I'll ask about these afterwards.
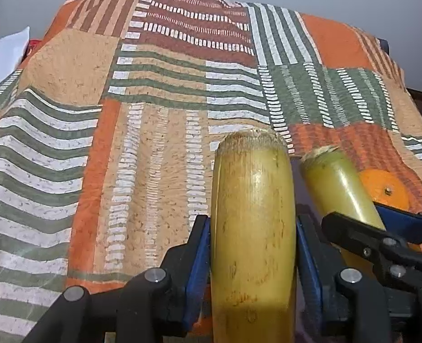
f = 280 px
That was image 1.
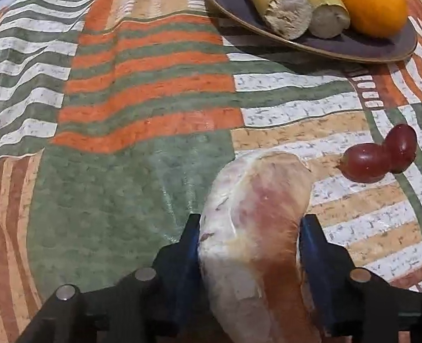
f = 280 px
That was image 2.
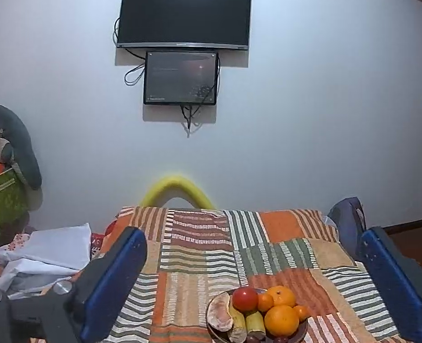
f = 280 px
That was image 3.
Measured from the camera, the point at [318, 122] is 158 centimetres away.
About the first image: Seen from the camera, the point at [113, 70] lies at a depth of 31 centimetres.
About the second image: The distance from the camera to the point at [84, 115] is 16 centimetres.
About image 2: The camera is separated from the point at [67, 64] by 18 centimetres.
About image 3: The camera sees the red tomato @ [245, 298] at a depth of 46 centimetres.
